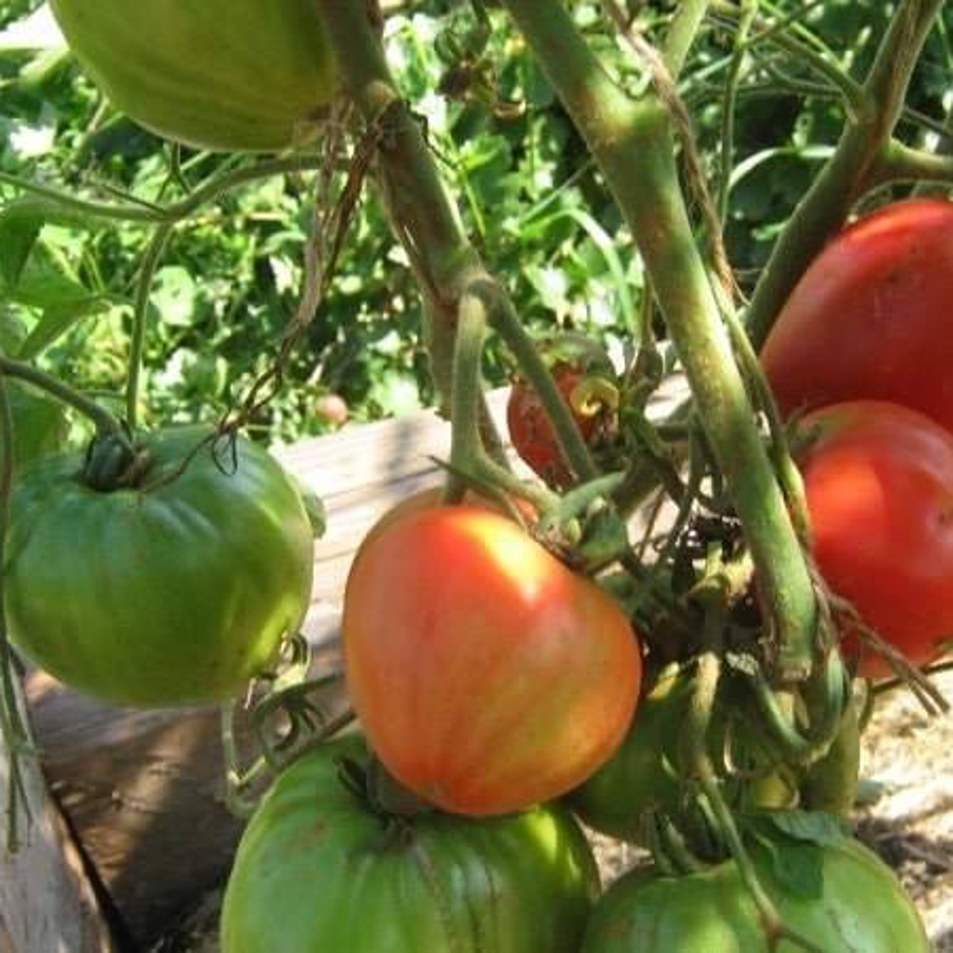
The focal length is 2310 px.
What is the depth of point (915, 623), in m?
0.542
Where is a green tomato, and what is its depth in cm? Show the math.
Location: (155, 568)
Edges: (3, 589), (312, 547)
Size in the image = sqrt((312 - 3)**2 + (589 - 547)**2) = 312 px
Real size ~ 7.7 cm
Distance from the camera = focal length * real size / size in the image = 2310 * 7.7 / 312 = 57.0 cm
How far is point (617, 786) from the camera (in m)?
0.555
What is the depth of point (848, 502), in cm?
54.1
